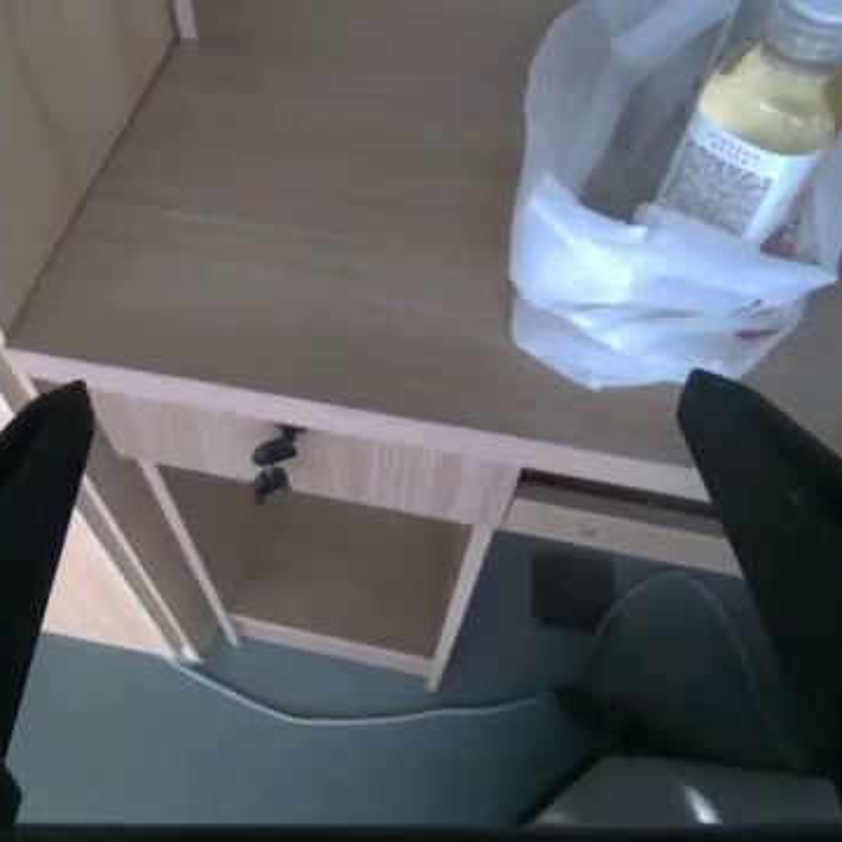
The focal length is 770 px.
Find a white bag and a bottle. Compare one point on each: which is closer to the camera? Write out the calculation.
White bag: at (656, 300), depth ≈ 39.2 cm
Bottle: at (782, 94), depth ≈ 34.7 cm
Depths: 34.7 < 39.2
Closer: bottle
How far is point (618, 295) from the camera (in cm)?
39.0
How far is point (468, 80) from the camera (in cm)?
59.9
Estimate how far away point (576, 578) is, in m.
1.123
